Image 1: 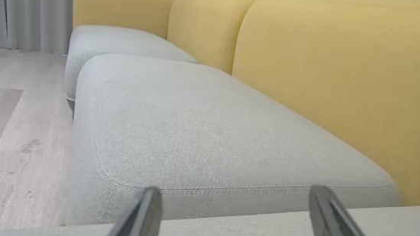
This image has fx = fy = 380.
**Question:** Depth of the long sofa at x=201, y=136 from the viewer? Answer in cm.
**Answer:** 63.9 centimeters.

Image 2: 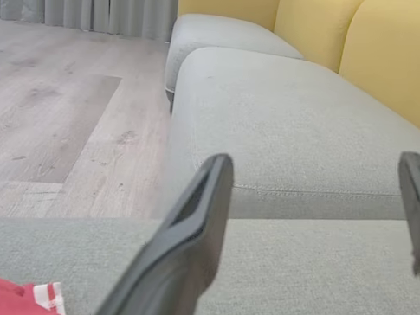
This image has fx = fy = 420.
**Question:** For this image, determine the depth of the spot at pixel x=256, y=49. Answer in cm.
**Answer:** 166.5 centimeters.

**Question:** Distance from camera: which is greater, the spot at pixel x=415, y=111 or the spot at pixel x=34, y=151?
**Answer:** The spot at pixel x=34, y=151.

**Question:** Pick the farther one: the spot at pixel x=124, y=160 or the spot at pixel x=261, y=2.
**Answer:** The spot at pixel x=261, y=2.

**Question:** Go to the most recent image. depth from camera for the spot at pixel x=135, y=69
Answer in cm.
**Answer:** 247.6 centimeters.

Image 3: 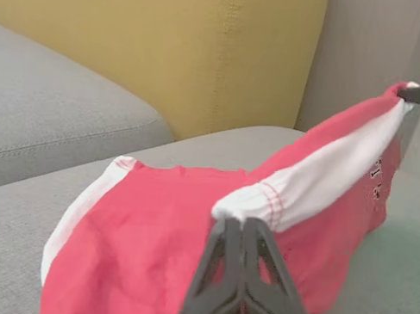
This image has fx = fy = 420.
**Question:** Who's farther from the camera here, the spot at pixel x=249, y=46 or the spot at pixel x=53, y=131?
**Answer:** The spot at pixel x=249, y=46.

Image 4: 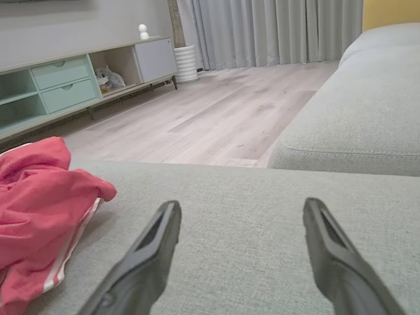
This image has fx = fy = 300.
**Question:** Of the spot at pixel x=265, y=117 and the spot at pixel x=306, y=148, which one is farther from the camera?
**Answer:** The spot at pixel x=265, y=117.

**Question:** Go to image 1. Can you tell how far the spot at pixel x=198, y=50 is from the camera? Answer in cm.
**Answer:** 196.9 centimeters.

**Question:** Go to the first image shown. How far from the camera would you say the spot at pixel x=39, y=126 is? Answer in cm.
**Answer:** 157.4 centimeters.

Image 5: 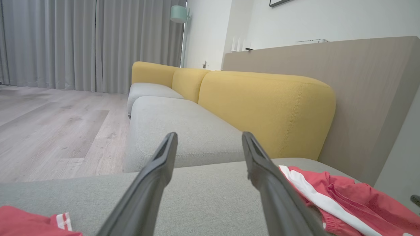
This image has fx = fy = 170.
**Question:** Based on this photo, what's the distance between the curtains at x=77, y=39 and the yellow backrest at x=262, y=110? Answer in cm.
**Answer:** 331.9 centimeters.

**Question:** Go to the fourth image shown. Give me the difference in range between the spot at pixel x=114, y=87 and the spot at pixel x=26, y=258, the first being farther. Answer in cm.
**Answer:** 240.8 centimeters.

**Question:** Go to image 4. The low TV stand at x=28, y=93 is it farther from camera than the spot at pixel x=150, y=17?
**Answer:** Nope.

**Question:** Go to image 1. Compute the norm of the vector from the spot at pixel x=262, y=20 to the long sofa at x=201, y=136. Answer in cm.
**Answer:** 88.1 centimeters.

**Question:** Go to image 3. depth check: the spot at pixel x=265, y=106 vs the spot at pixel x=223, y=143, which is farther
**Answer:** The spot at pixel x=265, y=106.

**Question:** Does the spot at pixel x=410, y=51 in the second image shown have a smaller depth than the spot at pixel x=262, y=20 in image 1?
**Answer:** Yep.

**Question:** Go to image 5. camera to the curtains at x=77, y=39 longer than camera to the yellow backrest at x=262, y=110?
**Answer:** Yep.

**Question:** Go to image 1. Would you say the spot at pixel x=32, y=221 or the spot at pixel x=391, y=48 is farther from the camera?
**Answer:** The spot at pixel x=32, y=221.

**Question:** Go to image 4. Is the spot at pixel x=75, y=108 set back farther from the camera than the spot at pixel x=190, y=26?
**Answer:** Nope.

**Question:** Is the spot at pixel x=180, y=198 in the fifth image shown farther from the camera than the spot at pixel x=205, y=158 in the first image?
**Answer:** Nope.

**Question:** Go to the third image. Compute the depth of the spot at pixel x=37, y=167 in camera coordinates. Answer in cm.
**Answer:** 54.6 centimeters.

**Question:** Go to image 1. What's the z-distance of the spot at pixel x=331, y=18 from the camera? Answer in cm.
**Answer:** 102.9 centimeters.

